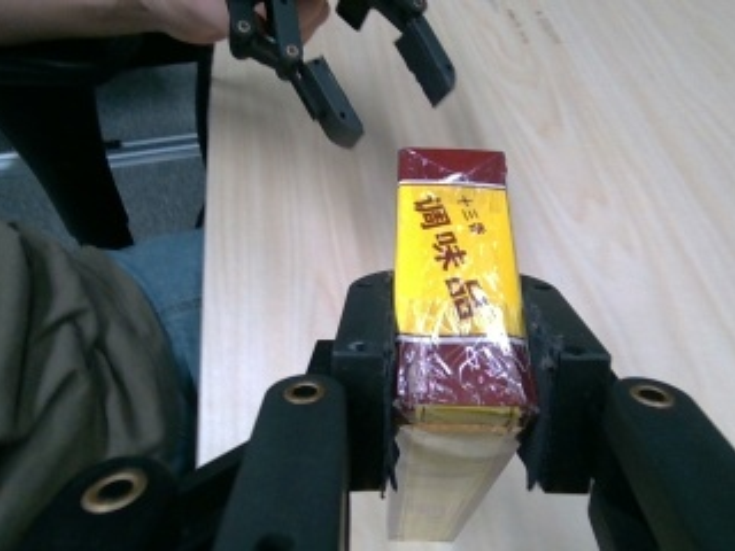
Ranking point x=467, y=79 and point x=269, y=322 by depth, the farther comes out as point x=467, y=79.
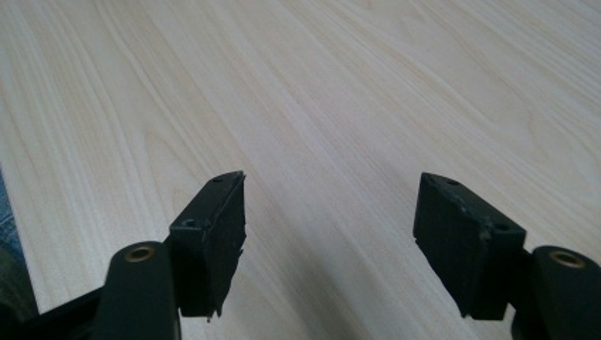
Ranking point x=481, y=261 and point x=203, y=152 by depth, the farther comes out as point x=203, y=152.
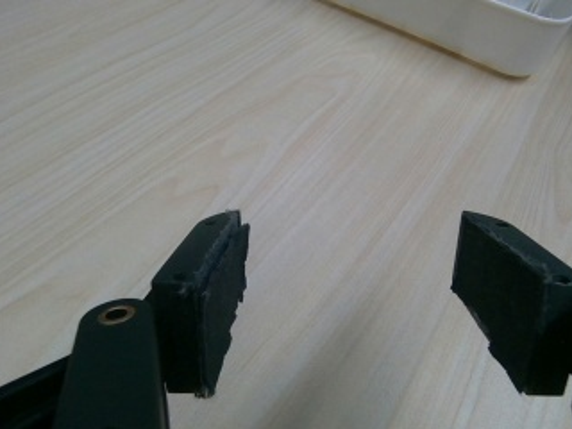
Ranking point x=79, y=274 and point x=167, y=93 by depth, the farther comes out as point x=167, y=93.
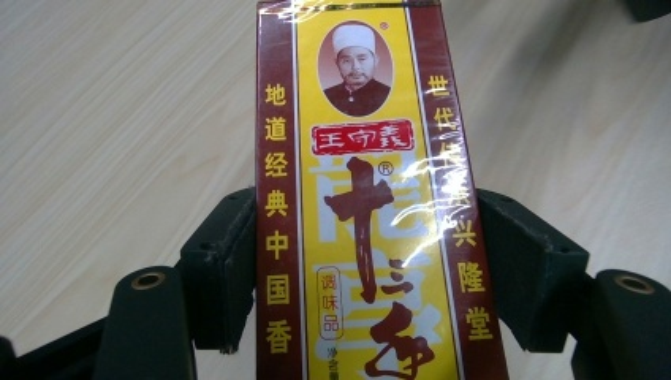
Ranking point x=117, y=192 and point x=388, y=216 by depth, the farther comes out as point x=117, y=192.
